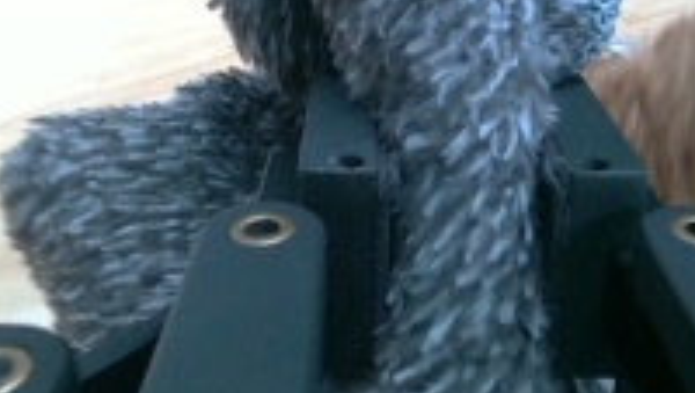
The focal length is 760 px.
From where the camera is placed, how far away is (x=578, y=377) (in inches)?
3.42

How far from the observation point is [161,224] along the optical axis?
12.3 centimetres

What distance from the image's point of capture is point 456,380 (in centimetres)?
8.2

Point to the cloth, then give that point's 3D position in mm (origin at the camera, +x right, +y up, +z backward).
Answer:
(422, 39), at (9, 19, -88)

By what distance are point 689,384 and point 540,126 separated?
1.37 inches

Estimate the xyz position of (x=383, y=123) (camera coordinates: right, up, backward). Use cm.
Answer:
(0.5, 0.9, -9.1)

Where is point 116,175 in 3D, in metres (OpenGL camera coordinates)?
(-0.037, 0.004, -0.126)

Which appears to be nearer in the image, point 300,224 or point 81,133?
point 300,224

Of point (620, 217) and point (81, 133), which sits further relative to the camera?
point (81, 133)

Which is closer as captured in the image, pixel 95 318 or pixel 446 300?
pixel 446 300

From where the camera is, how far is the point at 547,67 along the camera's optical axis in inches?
3.73

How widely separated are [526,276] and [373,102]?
2.8cm

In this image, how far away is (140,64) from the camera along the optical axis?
322mm

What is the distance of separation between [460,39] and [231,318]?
0.140 feet

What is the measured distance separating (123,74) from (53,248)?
20.8 cm

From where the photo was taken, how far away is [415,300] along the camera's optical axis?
0.085m

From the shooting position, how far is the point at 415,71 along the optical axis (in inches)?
3.48

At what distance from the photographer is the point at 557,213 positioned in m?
0.083
